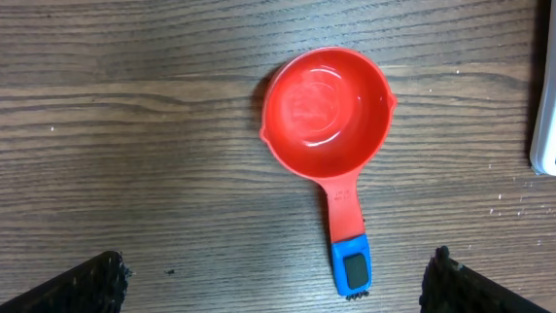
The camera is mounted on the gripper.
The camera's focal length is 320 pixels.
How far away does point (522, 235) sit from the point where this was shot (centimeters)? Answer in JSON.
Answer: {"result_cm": 21.0}
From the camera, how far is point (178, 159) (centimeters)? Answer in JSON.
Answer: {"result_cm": 18.0}
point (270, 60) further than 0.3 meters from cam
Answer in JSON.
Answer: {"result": false}
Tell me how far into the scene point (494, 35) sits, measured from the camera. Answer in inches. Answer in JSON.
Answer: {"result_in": 7.2}
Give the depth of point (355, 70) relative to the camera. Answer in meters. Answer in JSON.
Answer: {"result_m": 0.156}
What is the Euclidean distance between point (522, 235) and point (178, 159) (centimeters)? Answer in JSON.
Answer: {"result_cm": 23.0}
